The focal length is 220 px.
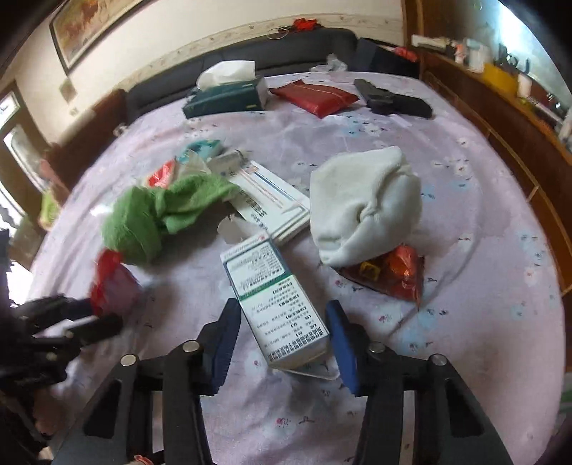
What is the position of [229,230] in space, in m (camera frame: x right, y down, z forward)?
(-0.040, -0.013, 0.165)

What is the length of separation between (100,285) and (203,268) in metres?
0.088

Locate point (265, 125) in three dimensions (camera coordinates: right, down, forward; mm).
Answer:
(-24, -176, 281)

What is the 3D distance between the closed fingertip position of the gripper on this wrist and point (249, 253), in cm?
3.9

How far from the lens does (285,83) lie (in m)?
0.394

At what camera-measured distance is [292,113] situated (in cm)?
29.0

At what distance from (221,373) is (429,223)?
0.603ft

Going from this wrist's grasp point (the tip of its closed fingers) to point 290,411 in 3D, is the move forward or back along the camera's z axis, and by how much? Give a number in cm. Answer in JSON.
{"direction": "back", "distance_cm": 2.3}

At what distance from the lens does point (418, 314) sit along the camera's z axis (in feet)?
0.401

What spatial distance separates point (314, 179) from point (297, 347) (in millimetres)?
82

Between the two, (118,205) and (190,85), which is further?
(190,85)

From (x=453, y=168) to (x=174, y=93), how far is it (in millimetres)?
1687

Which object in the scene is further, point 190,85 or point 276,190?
point 190,85

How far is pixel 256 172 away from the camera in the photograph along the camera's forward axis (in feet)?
0.677

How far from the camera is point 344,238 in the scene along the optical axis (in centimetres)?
9.3

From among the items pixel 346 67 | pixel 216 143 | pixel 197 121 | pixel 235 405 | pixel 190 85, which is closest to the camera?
pixel 235 405

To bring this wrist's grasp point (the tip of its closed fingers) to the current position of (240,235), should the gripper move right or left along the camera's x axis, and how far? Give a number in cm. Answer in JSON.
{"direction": "left", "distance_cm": 3.3}

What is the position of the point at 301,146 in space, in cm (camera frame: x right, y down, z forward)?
(2.3, -11.9, 24.0)

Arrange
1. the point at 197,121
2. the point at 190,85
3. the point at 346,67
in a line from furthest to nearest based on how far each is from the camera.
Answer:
1. the point at 190,85
2. the point at 346,67
3. the point at 197,121

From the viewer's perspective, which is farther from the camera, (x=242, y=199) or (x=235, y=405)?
(x=242, y=199)

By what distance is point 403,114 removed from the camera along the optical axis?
0.259m

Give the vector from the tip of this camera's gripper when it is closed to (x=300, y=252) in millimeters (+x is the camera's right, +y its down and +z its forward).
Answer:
(13, -33, 35)

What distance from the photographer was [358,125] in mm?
251

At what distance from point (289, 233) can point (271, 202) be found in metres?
0.035

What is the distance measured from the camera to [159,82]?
1.086 metres

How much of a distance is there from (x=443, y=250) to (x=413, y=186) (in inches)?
3.67

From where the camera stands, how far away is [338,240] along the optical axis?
96 millimetres
